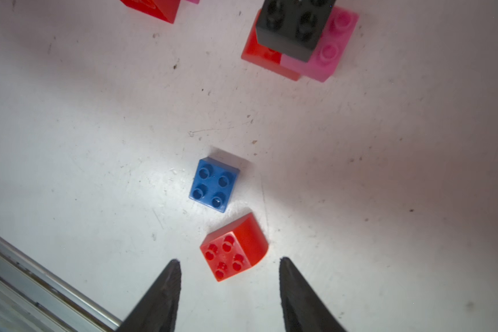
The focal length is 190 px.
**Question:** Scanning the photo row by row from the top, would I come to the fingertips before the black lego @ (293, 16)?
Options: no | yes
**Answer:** no

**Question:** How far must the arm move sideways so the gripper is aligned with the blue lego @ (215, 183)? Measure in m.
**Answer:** Left by 0.015 m

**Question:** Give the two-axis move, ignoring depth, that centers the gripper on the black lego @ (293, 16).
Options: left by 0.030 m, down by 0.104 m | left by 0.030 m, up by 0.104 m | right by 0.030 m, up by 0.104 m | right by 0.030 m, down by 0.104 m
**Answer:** right by 0.030 m, up by 0.104 m

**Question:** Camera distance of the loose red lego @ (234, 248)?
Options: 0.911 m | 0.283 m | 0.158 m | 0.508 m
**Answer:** 0.158 m

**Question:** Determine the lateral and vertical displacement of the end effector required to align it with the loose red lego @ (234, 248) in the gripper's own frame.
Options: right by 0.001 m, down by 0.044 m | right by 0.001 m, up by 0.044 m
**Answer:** right by 0.001 m, down by 0.044 m

